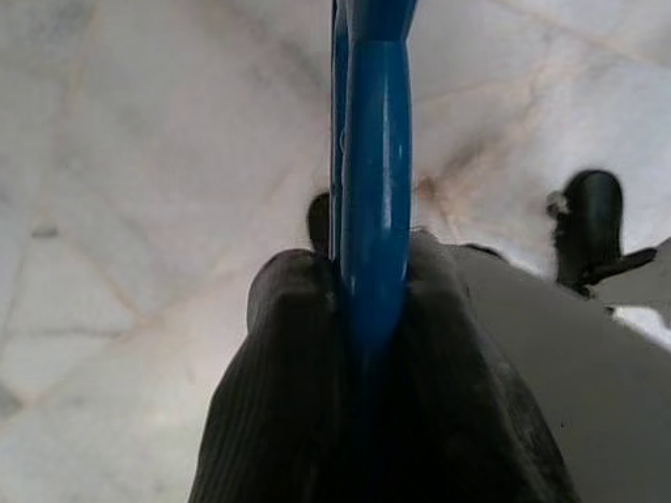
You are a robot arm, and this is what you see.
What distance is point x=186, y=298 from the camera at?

Estimated at 64.0 centimeters.

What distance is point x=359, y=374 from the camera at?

Estimated at 7.0 centimeters.

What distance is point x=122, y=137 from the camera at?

Estimated at 60.3 centimeters.

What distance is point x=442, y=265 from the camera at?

Estimated at 7.9 centimeters.

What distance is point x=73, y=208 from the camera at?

Estimated at 61.8 centimeters.

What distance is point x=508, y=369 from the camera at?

Estimated at 6.5 centimeters.

